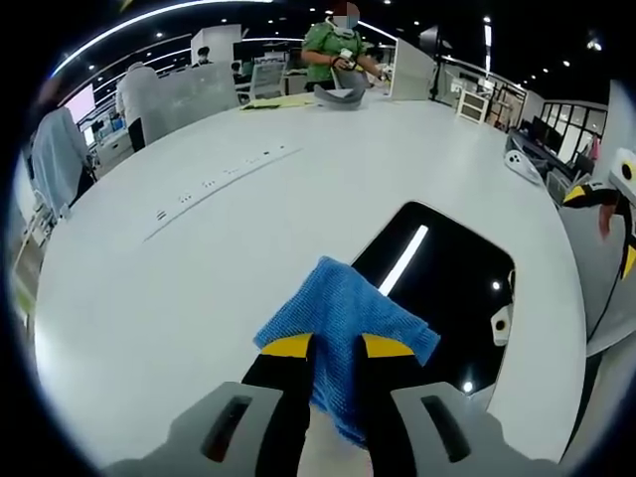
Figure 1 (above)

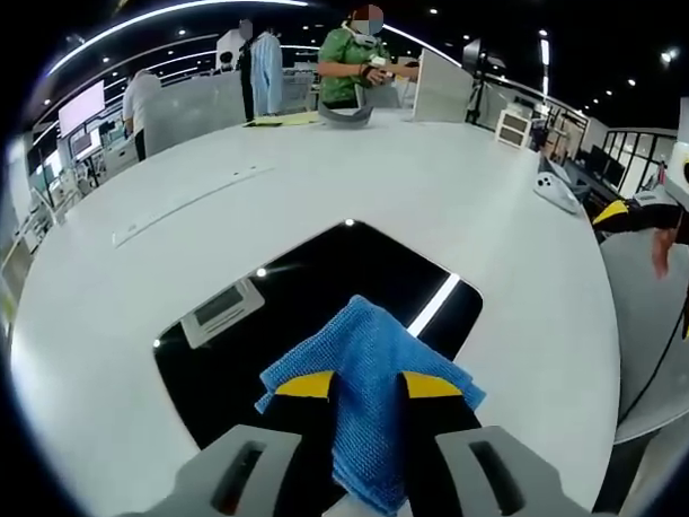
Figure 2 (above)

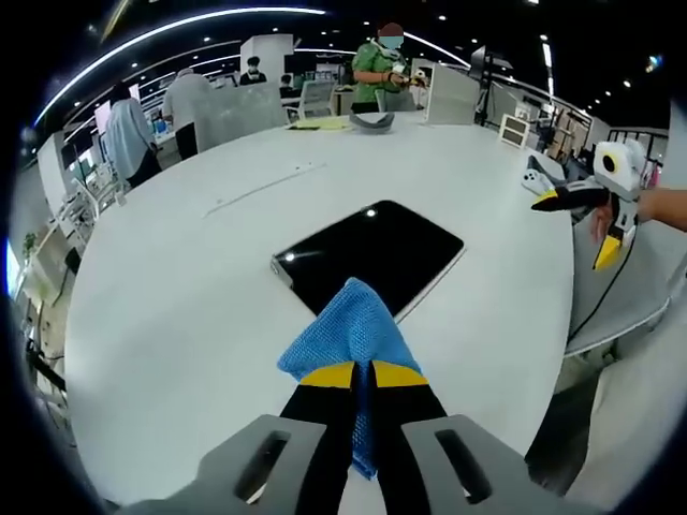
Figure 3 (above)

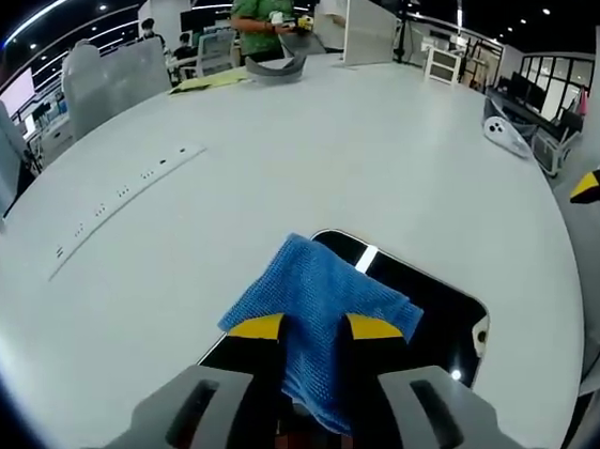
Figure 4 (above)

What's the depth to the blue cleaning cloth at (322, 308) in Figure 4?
121 mm.
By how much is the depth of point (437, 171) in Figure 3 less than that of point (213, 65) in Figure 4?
1528 mm.
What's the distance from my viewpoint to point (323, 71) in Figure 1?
1070 mm.
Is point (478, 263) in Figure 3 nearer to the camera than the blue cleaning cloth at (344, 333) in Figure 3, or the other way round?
The blue cleaning cloth at (344, 333) in Figure 3.
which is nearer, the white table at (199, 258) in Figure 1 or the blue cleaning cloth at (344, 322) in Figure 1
The blue cleaning cloth.
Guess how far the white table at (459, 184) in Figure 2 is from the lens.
374 mm.
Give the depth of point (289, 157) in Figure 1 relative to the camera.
327 mm.
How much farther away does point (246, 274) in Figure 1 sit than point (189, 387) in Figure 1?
71 mm.
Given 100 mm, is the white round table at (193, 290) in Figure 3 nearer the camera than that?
No.
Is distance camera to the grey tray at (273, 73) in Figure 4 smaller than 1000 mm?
Yes.
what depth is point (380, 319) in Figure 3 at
139 mm.
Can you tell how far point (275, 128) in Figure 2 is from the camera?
674 mm.
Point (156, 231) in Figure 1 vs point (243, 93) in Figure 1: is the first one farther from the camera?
No.
